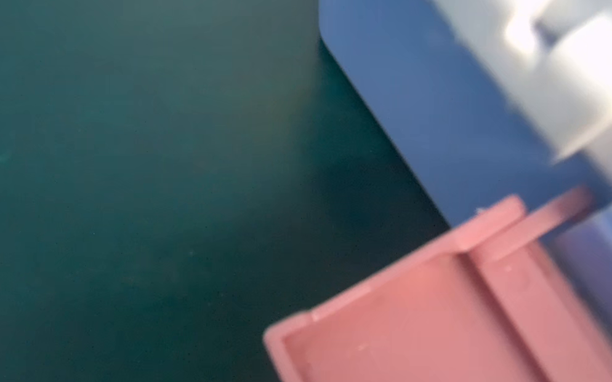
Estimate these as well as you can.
What's the range from the camera to the white lid catch at x=596, y=74?
[A] 5.7 cm
[B] 2.4 cm
[C] 3.7 cm
[A] 5.7 cm
Estimate the camera's range to the point at x=334, y=250.
[A] 3.5 cm
[B] 12.8 cm
[C] 6.7 cm
[B] 12.8 cm
Can you see whether the point at x=553, y=299 or the point at x=197, y=208 is farther from the camera?
[A] the point at x=553, y=299
[B] the point at x=197, y=208
[B] the point at x=197, y=208
the point at x=186, y=147 further from lens than the point at x=493, y=214
[A] Yes
[B] No
[A] Yes
Now find how far the white lid catch at x=596, y=74 is from the point at x=197, y=208.
[A] 6.2 cm
[B] 10.8 cm
[B] 10.8 cm
Tell me how far into the scene the point at x=88, y=48 sits, measured from the camera.
[A] 62.3 cm
[B] 7.8 cm
[C] 15.5 cm
[D] 31.1 cm
[C] 15.5 cm
For this image, is the point at x=218, y=105 less than 8.1 cm away from the camera?
[A] Yes
[B] No
[B] No
